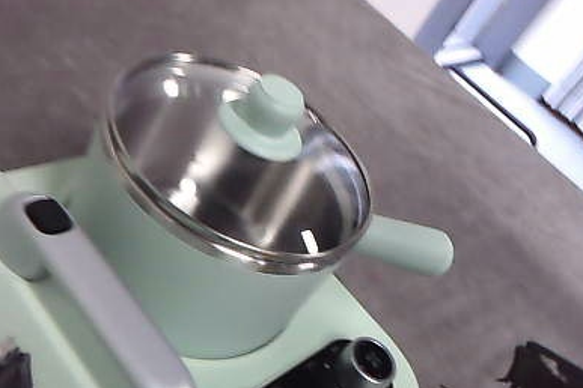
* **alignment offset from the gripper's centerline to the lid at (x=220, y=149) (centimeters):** 2.8 left / 2.7 down
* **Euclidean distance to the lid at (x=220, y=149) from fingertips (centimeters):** 24.1
